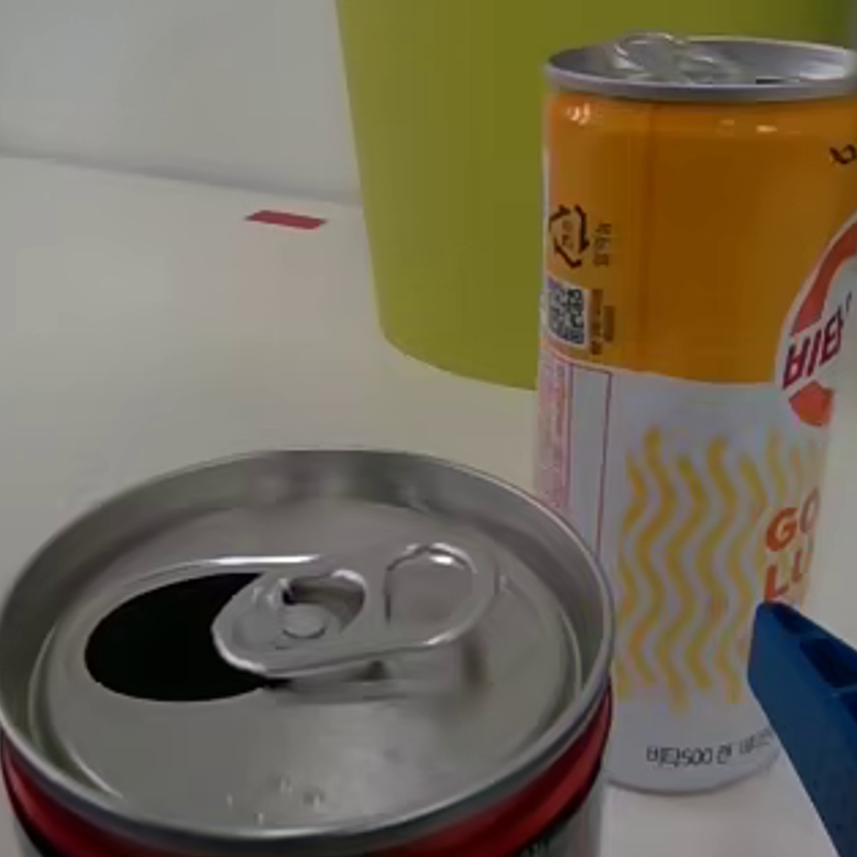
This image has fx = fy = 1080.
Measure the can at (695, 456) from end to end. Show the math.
True size: about 13.6 cm
Endpoints: (681, 788), (713, 38)
Apparent size = sqrt((713 - 681)^2 + (788 - 38)^2) = 751 px
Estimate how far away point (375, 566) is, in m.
0.097
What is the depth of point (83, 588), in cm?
9.7
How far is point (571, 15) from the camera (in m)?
0.307
